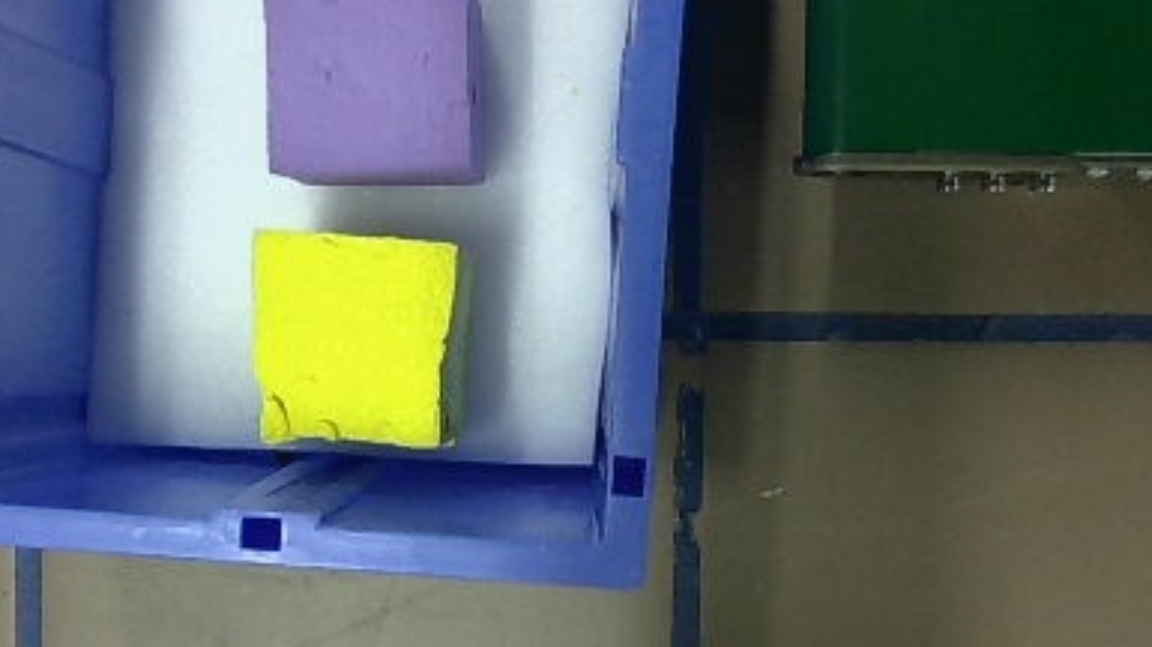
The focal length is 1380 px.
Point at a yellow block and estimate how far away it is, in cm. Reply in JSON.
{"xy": [360, 336], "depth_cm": 41.4}
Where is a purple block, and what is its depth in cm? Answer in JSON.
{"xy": [372, 70], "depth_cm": 41.1}
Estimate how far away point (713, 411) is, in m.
0.50
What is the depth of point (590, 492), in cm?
45.6
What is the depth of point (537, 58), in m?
0.46
